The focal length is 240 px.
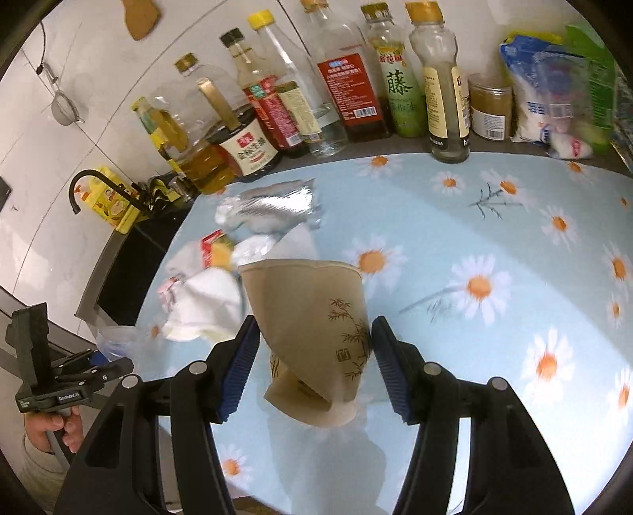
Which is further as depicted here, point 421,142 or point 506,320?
point 421,142

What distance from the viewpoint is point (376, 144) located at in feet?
1.048

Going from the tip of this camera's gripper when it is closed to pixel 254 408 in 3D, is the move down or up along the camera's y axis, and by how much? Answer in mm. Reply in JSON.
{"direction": "down", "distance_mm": 101}

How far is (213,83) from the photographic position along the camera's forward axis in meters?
0.254

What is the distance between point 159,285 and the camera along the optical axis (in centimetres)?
37.1

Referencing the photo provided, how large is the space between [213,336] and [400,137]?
0.349 metres

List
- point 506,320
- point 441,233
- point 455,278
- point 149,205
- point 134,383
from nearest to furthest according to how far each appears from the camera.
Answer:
1. point 134,383
2. point 506,320
3. point 455,278
4. point 441,233
5. point 149,205

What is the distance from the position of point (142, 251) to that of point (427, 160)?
780 millimetres

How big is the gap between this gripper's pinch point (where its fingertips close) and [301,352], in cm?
3.4

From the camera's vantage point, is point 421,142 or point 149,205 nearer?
point 421,142

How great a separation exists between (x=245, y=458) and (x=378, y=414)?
5.30 inches

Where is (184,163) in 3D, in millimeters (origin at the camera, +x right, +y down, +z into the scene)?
(-247, -189, 390)

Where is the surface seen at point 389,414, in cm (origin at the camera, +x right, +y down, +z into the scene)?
(5.8, 11.5, 15.3)

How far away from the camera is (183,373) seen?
0.070 metres

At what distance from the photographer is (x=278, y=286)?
0.102 metres

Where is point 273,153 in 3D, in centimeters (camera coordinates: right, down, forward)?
(-6.9, -18.6, 38.2)

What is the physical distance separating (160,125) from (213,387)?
0.426m

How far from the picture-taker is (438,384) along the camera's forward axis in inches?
2.62

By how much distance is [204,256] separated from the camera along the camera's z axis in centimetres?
27.5

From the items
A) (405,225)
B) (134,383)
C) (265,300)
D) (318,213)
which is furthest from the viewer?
(318,213)

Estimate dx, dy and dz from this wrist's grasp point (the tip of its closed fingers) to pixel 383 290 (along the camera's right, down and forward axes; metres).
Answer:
(0.061, -0.012, 0.079)

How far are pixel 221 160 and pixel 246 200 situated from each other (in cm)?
22.0

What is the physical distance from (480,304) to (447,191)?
13.1cm

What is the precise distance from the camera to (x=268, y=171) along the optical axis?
0.393 m

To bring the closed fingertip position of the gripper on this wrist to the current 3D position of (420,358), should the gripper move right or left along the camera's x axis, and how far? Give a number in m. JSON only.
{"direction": "right", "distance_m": 0.040}

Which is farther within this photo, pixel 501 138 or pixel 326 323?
pixel 501 138

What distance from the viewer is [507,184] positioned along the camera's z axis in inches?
7.85
